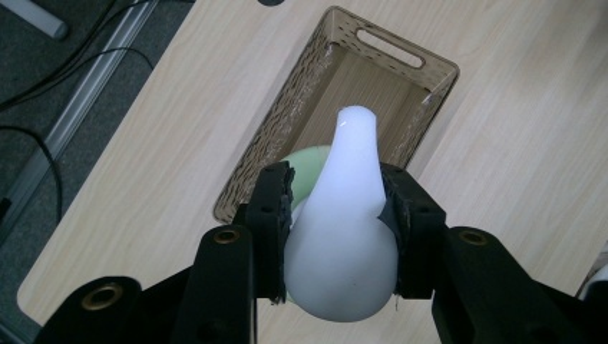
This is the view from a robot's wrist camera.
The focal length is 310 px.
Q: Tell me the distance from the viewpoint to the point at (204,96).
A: 41.7 cm
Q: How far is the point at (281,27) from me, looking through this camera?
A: 41.4 cm
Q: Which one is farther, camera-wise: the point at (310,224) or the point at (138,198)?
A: the point at (138,198)
